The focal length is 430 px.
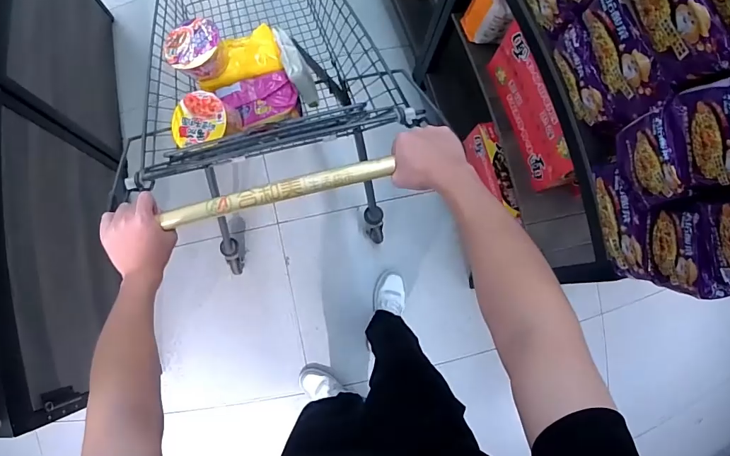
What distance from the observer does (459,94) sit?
130.2 centimetres

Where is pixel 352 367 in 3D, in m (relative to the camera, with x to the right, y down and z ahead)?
(-0.033, 0.470, 1.425)

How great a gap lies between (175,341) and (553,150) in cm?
132.8

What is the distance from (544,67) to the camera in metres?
0.771

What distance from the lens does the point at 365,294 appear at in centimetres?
148.2

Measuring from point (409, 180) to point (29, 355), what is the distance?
2.658ft

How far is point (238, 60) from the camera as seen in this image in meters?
0.931

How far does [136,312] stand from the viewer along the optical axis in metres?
0.413

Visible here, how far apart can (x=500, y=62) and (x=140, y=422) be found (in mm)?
1063

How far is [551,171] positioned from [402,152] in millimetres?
543

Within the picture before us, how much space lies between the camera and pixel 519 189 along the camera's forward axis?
1029 mm

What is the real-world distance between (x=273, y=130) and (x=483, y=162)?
0.730 metres

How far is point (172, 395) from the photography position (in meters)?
1.287

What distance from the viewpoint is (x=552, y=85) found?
0.765 meters

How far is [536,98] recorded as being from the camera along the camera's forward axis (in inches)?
35.53

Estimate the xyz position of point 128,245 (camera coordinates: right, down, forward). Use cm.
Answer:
(-30.3, 2.0, 49.9)

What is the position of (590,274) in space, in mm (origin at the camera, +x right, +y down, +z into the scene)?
(434, 76, 740)
